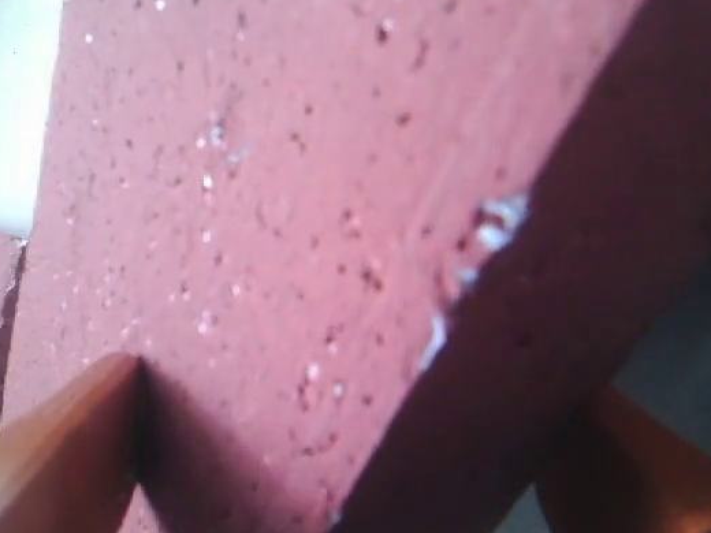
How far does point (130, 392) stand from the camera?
0.354 ft

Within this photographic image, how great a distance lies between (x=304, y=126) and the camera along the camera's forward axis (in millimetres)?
80

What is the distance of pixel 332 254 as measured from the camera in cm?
7.9

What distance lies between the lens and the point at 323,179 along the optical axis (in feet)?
0.26

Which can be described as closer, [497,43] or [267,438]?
[497,43]

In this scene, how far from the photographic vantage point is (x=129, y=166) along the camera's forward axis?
4.43 inches

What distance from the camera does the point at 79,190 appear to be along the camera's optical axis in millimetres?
126

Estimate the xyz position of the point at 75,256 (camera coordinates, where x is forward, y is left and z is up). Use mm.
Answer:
(130, 54, 2)

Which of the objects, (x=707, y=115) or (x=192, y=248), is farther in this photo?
(x=192, y=248)

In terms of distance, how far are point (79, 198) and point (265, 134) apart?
0.06 meters

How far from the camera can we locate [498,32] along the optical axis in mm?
59

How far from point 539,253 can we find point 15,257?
262 millimetres

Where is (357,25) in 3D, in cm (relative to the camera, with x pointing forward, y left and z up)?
(7.1, 0.0, 2.6)

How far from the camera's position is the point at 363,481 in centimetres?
7.9

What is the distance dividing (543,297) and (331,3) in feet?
0.13

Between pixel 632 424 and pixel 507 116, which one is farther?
pixel 632 424

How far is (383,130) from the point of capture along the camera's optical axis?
70 mm

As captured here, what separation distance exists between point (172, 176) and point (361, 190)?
0.135 feet

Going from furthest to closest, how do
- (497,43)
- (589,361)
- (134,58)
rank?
1. (134,58)
2. (589,361)
3. (497,43)

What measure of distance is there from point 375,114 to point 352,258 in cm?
1.6

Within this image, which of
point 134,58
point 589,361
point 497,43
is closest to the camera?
point 497,43

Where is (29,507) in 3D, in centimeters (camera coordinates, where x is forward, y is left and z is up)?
(7.8, 3.6, -2.7)

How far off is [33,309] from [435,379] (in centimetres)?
10.6
